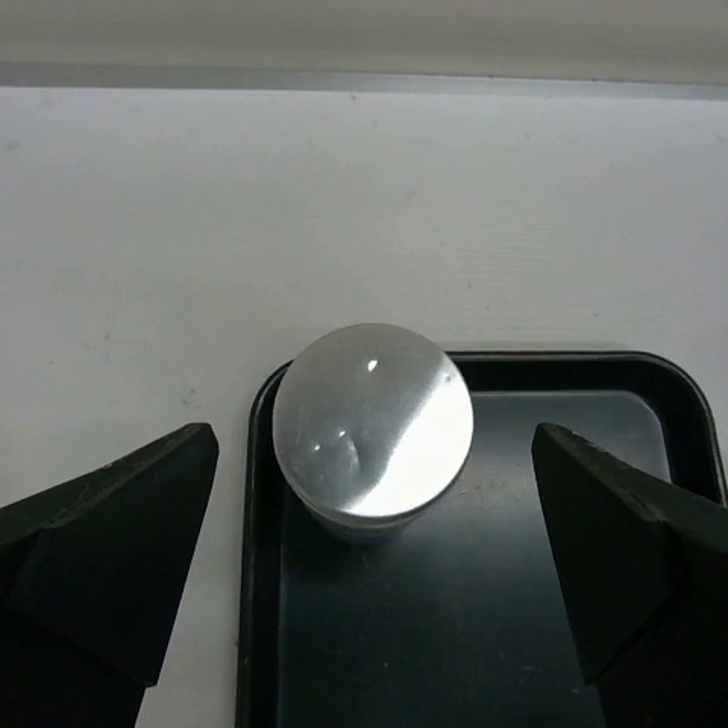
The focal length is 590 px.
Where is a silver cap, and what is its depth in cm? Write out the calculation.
Pixel: (372, 428)
Edge pixels: (292, 491), (448, 358)
Span in pixels = sqrt((448 - 292)^2 + (491 - 358)^2) = 205 px
Physical span: about 5.9 cm
Depth = focal length * physical span / span in pixels = 590 * 5.9 / 205 = 17.0 cm
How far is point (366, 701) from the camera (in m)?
0.28
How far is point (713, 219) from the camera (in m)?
0.38
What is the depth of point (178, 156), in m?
0.36
